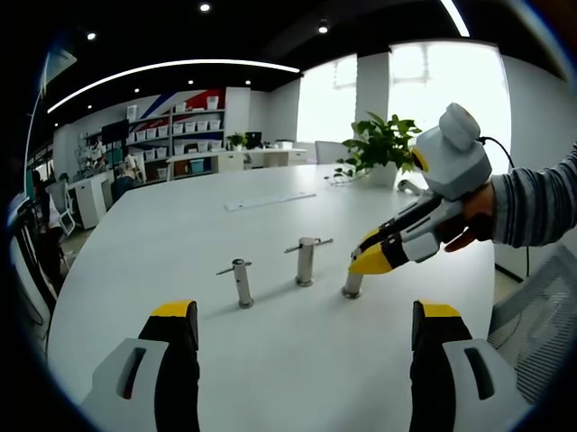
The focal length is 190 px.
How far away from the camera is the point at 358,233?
393mm

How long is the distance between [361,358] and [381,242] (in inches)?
4.70

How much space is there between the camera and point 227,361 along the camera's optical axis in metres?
0.134

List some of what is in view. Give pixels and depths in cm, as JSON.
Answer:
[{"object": "white power strip", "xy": [257, 202], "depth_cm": 53.4}, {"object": "potted plant", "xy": [379, 148], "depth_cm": 76.8}]

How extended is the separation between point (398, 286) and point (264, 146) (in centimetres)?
399.7

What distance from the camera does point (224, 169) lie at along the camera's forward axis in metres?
2.675

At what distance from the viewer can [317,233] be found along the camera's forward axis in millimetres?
384

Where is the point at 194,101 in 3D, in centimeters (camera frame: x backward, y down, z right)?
(-402.5, -339.7, -304.3)

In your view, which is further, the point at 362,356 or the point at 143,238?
the point at 143,238

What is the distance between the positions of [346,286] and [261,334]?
0.392ft

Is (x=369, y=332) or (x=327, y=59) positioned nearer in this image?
(x=369, y=332)

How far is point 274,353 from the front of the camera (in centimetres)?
15.0

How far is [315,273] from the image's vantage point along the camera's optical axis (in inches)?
10.65

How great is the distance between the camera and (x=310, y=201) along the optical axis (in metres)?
0.573

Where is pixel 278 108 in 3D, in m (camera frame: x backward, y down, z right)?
(-4.896, -3.290, -0.675)

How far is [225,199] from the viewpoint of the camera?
56.1 cm

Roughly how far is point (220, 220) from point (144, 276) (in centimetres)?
22.8

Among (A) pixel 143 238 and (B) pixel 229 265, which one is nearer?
(B) pixel 229 265
